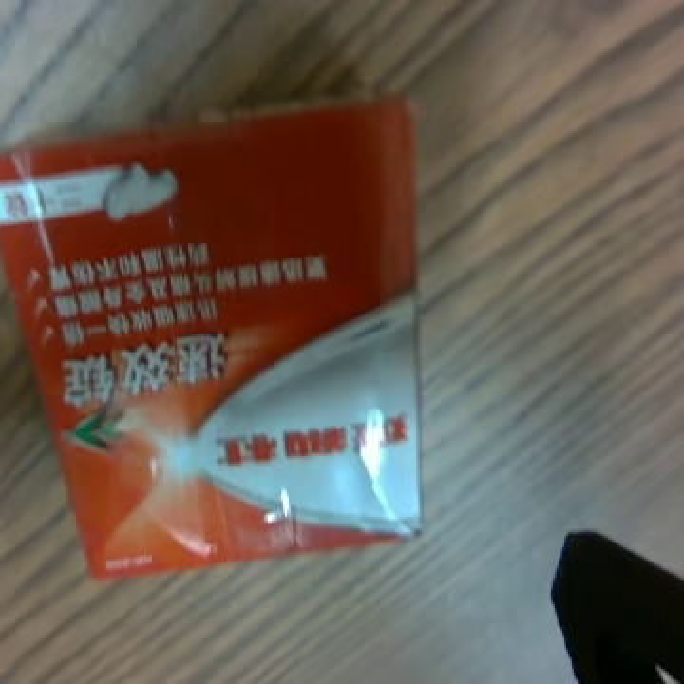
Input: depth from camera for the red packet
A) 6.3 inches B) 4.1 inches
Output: B) 4.1 inches
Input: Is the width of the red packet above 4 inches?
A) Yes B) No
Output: B) No
